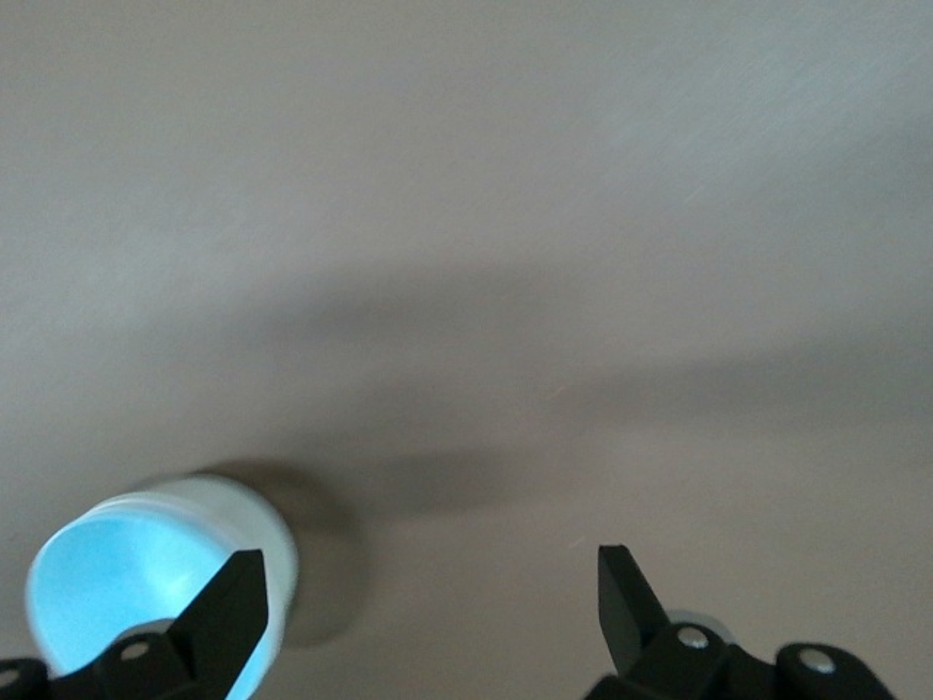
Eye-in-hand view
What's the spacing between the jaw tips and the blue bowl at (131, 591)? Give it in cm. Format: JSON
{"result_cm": 20.9}
